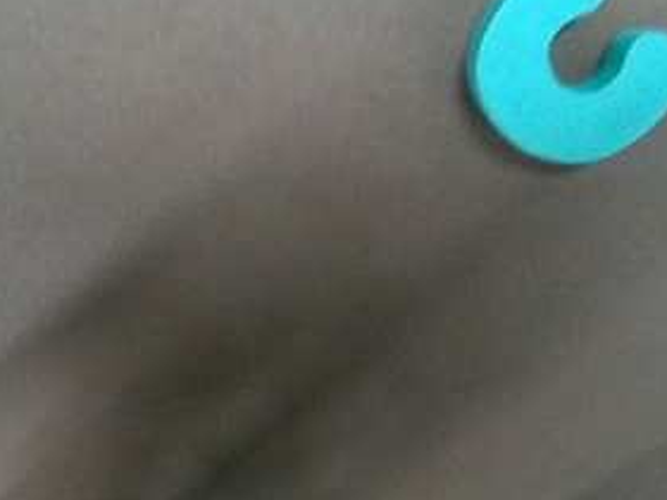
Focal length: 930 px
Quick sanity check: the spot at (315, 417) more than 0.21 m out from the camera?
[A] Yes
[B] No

B

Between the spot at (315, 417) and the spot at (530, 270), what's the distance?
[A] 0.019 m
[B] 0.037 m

B

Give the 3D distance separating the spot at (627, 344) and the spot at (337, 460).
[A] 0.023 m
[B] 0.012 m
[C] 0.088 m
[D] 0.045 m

D

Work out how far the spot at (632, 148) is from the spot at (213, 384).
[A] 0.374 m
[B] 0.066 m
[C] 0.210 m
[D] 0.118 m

B

